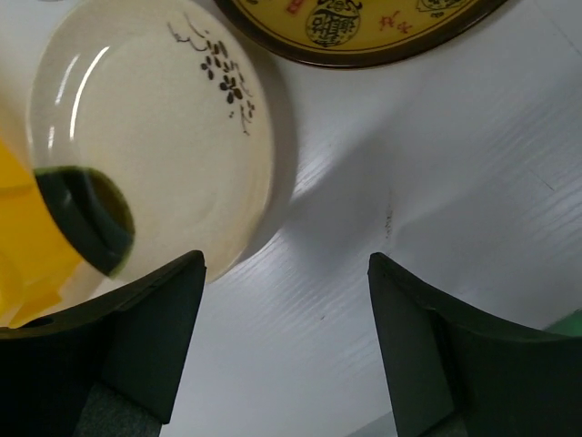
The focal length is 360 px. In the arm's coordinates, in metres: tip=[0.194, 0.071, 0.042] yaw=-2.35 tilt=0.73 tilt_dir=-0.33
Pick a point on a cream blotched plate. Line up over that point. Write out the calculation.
Cream blotched plate: at (155, 137)
Where the gripper would land: (309, 242)
Offset right in the image ≈ -0.089 m
Offset up in the image ≈ 0.050 m
Image right, in the arm's axes = (cos(yaw), sin(yaw)) = (cos(-2.35), sin(-2.35)) = (-0.703, -0.711)
Image up, in the arm's axes = (-sin(yaw), cos(yaw)) = (0.711, -0.703)
Move = offset right × image right + offset up × image up = -0.089 × (-0.703, -0.711) + 0.050 × (0.711, -0.703) = (0.098, 0.028) m
Goal = tip + move = (0.194, 0.071) + (0.098, 0.028) = (0.292, 0.099) m
Distance to move = √(0.098² + 0.028²) = 0.102 m
Lined up already (within 0.02 m)? 0.102 ≥ 0.02, so no
